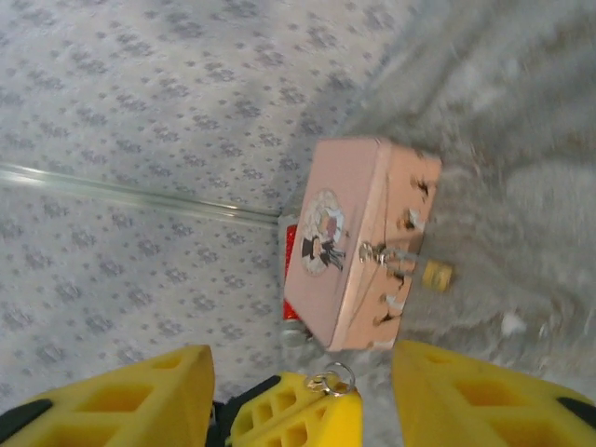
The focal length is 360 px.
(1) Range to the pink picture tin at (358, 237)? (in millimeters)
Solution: 387 millimeters or so.
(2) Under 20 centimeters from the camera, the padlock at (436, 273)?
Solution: No
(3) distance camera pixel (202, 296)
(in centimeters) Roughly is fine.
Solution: Roughly 80 centimeters from the viewpoint.
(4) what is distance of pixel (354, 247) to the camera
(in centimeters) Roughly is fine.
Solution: It's about 39 centimeters away.
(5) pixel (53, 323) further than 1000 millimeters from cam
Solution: No
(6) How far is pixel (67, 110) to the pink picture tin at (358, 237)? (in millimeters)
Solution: Roughly 584 millimeters in a straight line.
